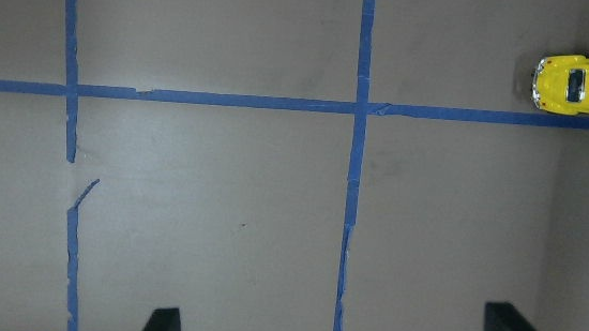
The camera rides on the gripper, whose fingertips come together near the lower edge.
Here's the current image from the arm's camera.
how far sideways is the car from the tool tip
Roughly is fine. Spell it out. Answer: twenty centimetres to the right
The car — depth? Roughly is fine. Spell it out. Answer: thirty-eight centimetres
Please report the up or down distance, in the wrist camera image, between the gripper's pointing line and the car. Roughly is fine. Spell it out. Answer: eight centimetres up
